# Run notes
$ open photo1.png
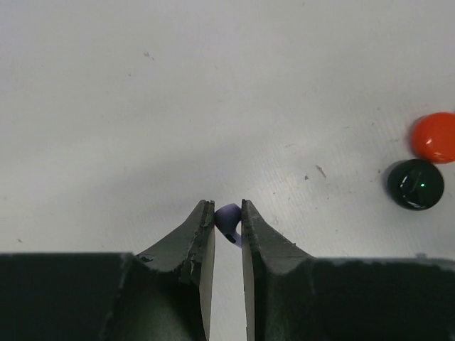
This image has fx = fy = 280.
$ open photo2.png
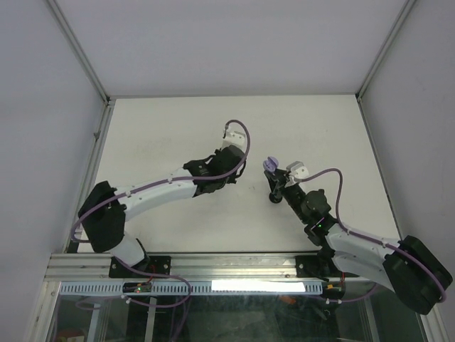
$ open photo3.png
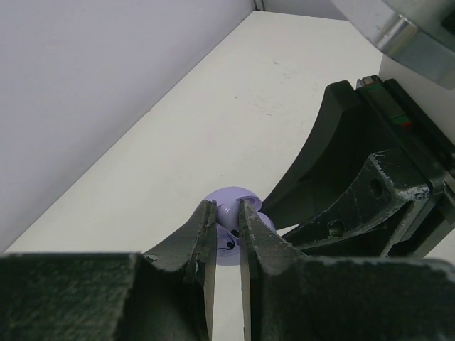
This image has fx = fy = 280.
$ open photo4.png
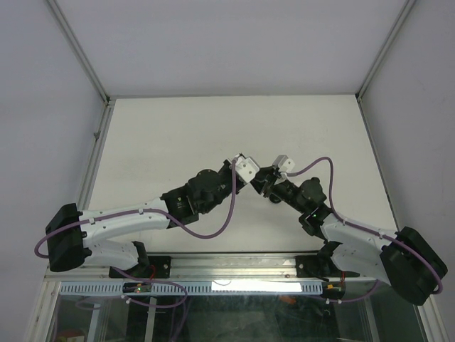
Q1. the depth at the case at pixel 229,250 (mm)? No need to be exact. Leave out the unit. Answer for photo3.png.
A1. 172

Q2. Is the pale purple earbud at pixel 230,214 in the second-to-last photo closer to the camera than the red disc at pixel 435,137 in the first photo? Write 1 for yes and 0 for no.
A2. 1

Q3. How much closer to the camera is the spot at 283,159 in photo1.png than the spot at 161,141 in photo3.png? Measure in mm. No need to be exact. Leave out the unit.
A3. 313

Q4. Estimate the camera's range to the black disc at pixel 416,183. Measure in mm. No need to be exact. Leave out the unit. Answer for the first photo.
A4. 255

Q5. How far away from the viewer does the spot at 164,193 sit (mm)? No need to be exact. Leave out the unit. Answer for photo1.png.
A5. 284

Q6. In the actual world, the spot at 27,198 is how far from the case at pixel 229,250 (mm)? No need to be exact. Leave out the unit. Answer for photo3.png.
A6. 595

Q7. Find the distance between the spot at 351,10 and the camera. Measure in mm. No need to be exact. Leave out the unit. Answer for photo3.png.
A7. 89

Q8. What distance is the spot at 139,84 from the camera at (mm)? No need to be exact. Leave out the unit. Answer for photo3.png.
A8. 651

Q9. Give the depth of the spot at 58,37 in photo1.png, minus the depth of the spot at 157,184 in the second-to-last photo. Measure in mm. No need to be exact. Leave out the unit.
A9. -233

